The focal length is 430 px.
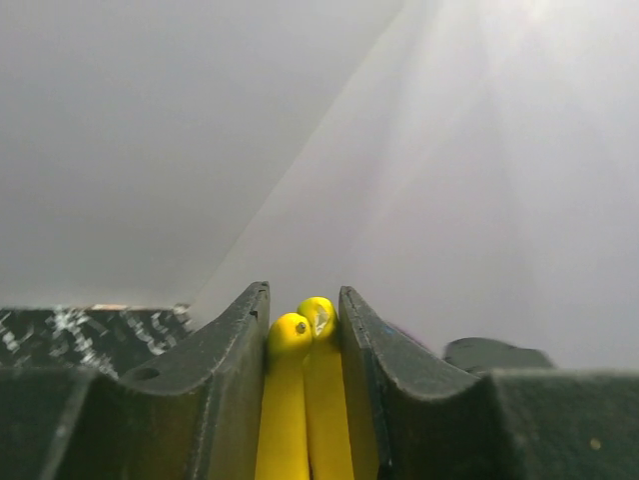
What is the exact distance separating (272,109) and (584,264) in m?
0.554

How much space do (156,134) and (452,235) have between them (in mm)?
493

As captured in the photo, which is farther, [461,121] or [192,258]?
[192,258]

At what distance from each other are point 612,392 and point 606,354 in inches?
26.09

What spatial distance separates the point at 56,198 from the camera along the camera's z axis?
1.993ft

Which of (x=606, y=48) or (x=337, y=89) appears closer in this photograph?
(x=606, y=48)

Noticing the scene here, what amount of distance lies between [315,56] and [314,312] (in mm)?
724

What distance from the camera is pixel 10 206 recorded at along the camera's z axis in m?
0.569

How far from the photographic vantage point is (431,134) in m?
0.750

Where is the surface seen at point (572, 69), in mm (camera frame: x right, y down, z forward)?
(378, -255, 650)

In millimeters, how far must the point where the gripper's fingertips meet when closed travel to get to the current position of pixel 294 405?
39

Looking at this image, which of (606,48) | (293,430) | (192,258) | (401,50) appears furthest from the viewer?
(192,258)

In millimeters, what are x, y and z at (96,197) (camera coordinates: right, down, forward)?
(-341, -65, 649)

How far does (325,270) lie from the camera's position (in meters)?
0.821

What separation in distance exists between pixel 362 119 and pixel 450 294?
1.202ft

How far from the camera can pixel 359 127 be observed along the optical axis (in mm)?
828

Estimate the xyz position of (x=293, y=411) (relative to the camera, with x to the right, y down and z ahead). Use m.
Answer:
(-0.008, 0.049, 0.122)

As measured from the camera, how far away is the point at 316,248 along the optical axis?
0.841m

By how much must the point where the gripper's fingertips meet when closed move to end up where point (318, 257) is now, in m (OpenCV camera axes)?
(0.002, 0.014, 0.685)

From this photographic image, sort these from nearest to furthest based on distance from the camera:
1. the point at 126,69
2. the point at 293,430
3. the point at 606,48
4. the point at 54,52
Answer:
1. the point at 293,430
2. the point at 54,52
3. the point at 126,69
4. the point at 606,48

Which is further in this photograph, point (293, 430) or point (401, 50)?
point (401, 50)

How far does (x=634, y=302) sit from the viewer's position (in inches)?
22.38

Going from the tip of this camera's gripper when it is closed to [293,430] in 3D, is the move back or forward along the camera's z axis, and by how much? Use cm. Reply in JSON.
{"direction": "back", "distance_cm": 2.7}

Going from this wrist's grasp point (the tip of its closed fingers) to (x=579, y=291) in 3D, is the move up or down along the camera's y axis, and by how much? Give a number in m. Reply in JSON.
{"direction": "down", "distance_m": 0.052}

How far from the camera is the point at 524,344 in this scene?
0.625 metres

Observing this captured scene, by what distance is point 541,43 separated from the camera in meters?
0.679

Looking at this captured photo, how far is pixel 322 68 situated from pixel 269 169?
0.217 metres
